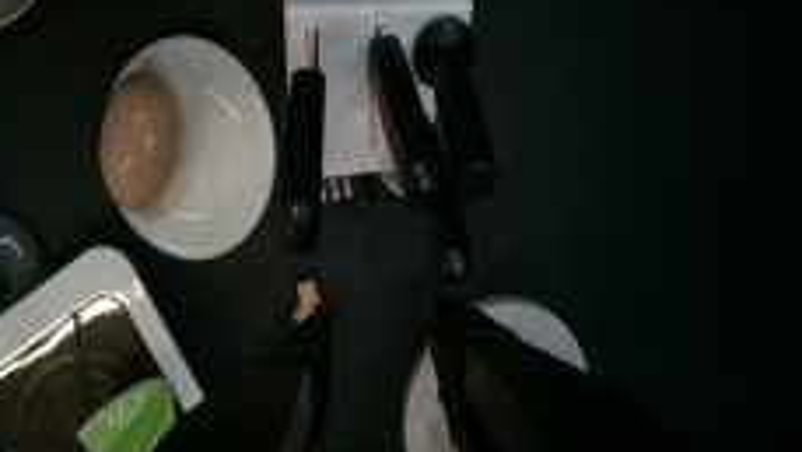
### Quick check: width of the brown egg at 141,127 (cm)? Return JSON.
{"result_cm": 3.7}

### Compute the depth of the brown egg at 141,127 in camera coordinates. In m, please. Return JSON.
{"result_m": 0.290}

